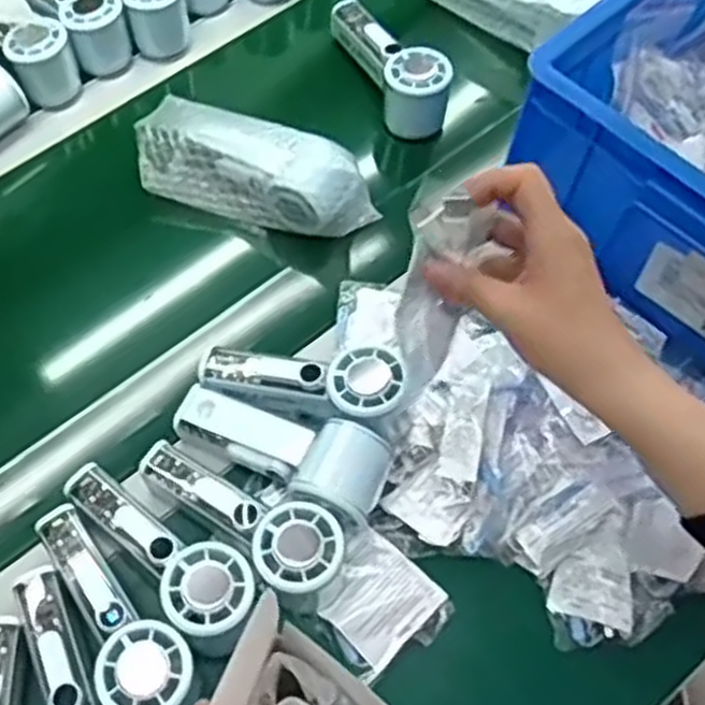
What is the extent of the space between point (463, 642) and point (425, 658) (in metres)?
0.03

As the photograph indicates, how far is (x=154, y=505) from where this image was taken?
60.4 centimetres

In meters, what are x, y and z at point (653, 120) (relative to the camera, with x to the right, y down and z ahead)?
(0.234, -0.183, 0.702)

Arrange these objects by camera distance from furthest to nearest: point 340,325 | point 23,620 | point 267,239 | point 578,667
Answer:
1. point 267,239
2. point 340,325
3. point 578,667
4. point 23,620

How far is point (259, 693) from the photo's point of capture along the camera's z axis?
0.38 m

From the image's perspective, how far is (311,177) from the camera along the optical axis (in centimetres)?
67.3

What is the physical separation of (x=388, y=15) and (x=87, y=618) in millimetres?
768

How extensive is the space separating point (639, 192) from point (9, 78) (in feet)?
1.70

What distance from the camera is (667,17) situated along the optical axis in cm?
68.1

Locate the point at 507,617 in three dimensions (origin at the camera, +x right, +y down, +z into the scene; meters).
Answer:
(0.101, 0.177, 0.595)

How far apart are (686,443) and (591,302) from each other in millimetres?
83

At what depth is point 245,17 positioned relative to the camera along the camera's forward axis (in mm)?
833

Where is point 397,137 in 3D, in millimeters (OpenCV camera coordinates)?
(38, -194, 776)

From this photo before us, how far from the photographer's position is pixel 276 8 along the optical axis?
844mm

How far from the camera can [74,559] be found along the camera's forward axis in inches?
21.57

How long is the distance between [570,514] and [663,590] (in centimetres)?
7.3

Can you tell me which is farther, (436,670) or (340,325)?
(340,325)

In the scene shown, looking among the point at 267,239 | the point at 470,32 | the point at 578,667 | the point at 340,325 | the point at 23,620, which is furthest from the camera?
the point at 470,32

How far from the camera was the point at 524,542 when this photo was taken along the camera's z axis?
1.973ft

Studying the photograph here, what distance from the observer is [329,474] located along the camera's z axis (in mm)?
565

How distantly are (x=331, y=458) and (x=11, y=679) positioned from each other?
24.2 cm
